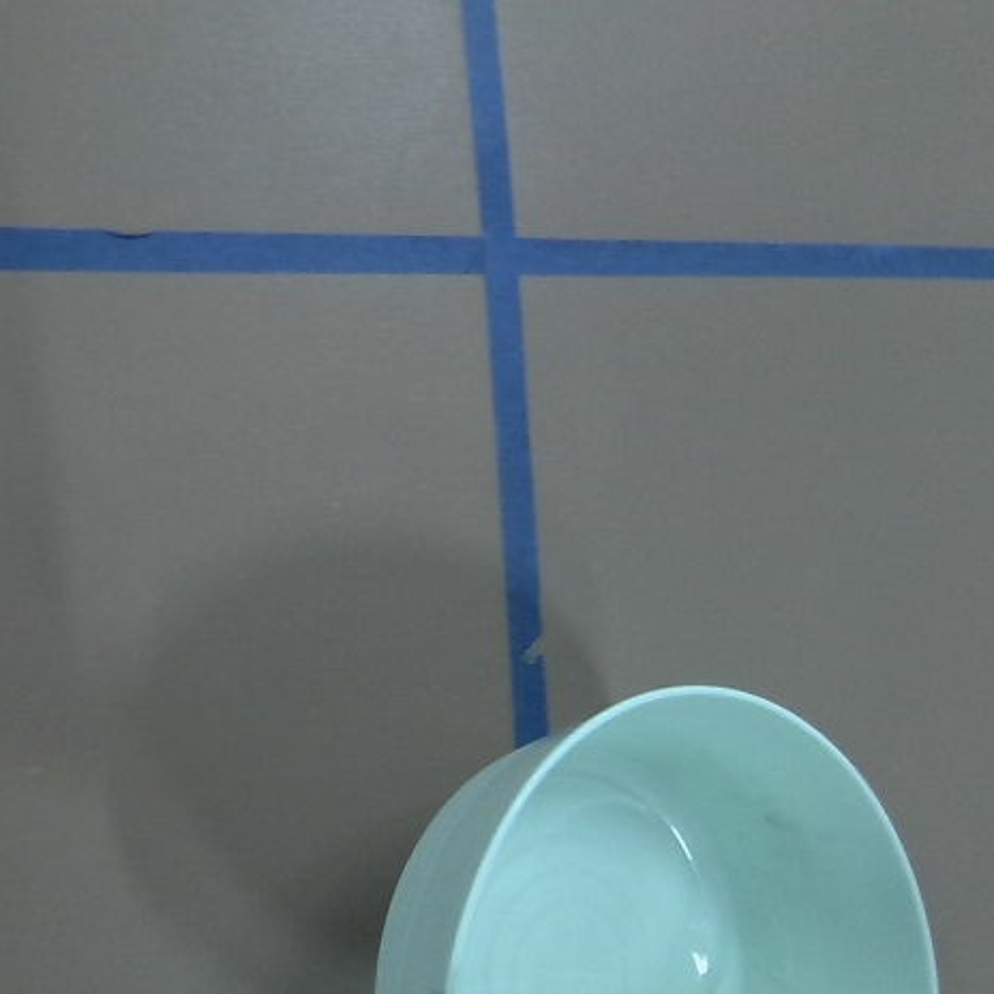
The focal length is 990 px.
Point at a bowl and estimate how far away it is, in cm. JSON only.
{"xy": [682, 862], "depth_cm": 23.9}
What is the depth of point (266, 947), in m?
0.237
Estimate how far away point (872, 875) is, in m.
0.215
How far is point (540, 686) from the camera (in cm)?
26.0
